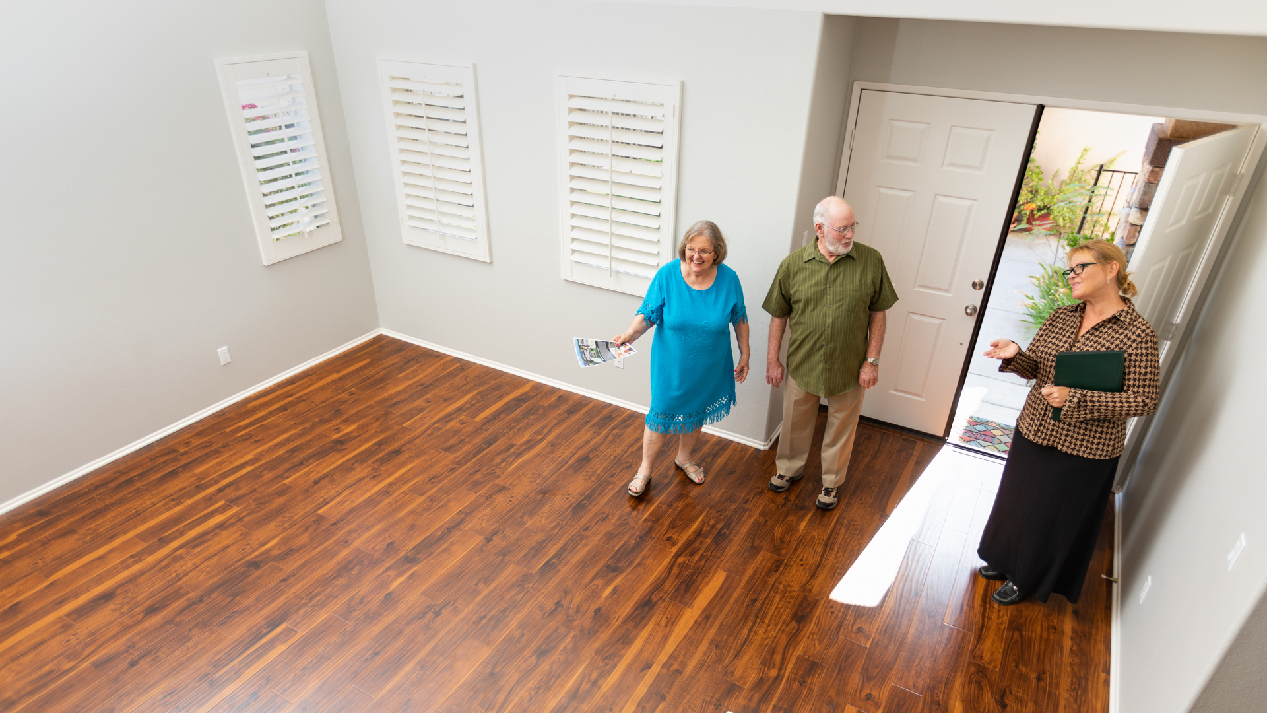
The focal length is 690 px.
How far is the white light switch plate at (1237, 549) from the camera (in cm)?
190.5
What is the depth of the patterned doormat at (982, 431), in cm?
422.7
